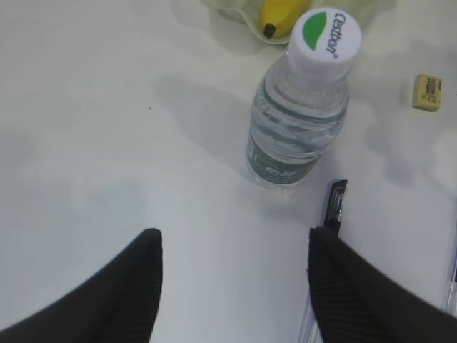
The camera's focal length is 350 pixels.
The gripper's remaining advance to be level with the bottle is 8 centimetres.
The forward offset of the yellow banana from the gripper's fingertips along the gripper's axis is 23 centimetres.
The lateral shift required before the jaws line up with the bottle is 4 centimetres right.
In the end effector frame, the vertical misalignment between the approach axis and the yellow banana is 8 centimetres up.
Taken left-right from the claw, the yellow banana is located 4 centimetres right.
